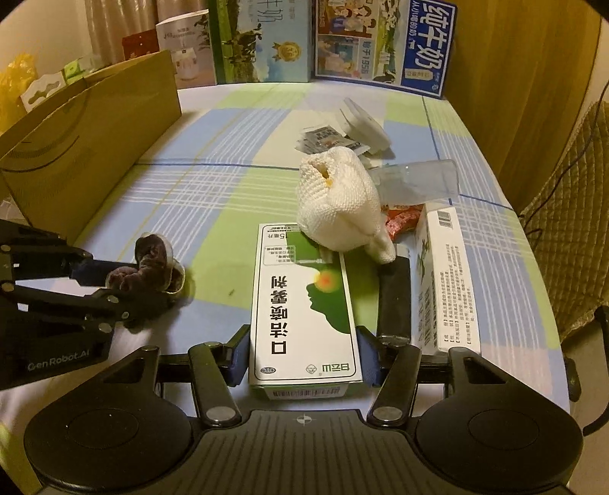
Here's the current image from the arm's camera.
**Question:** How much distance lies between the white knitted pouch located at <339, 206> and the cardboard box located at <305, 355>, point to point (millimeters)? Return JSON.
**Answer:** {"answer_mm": 81}

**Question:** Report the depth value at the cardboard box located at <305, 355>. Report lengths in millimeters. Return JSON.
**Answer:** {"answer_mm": 124}

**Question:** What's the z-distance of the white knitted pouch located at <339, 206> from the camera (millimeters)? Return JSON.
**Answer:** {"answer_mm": 155}

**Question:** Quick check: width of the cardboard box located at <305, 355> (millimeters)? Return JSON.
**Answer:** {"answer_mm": 49}

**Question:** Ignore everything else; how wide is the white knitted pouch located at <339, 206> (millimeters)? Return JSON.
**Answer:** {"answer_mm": 53}

